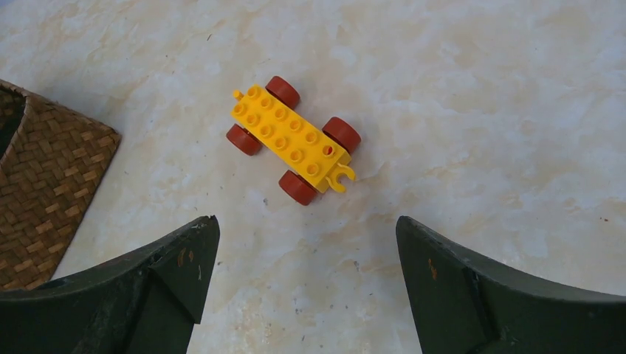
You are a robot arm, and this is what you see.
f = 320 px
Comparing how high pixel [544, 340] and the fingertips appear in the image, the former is lower.
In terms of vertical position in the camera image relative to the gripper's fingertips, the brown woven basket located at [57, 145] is further up.
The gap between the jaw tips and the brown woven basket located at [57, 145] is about 25.3 cm.
